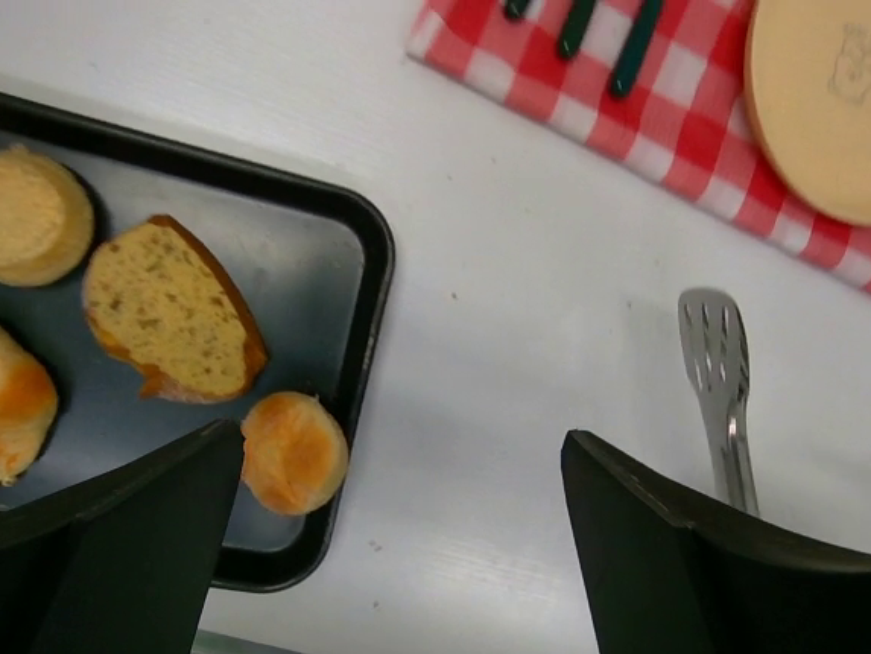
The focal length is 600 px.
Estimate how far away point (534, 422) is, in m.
0.39
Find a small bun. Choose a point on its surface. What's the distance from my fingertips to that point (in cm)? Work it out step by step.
Where the fingertips would meet: pixel (398, 437), depth ≈ 14.9 cm
Small bun: pixel (295, 449), depth ≈ 31.5 cm
Ahead = object depth − fingertip depth = 31.5 − 14.9 = 16.6 cm
Right of the fingertips ≈ -6.1 cm
Down from the fingertips ≈ 2.5 cm
Straight-line distance = √(ahead² + right² + down²) = √(16.6² + (-6.1)² + 2.5²) = 17.9 cm
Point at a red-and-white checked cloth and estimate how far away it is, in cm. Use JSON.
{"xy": [681, 133], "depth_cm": 36.7}
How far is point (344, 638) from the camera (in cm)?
39.2
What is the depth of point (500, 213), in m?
0.36
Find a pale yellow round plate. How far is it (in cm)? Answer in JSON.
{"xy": [826, 67], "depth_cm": 37.7}
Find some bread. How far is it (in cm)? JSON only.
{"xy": [19, 216], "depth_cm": 28.7}
